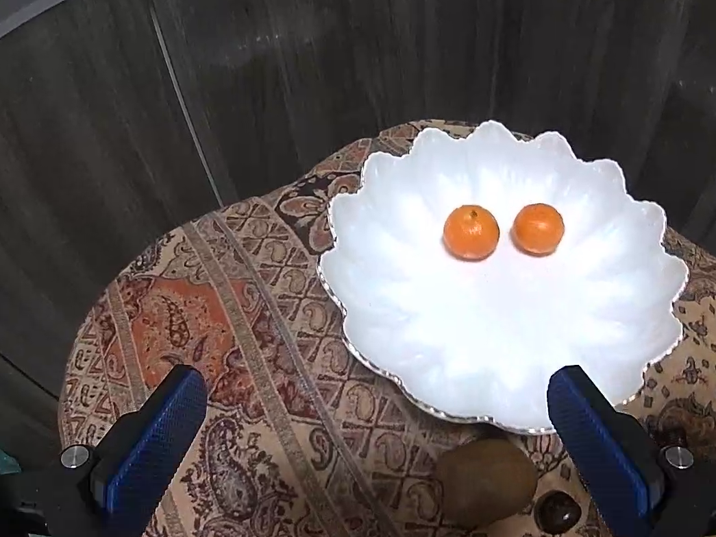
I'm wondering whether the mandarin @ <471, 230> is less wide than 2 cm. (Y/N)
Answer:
N
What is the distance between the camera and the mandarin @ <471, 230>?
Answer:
0.340 m
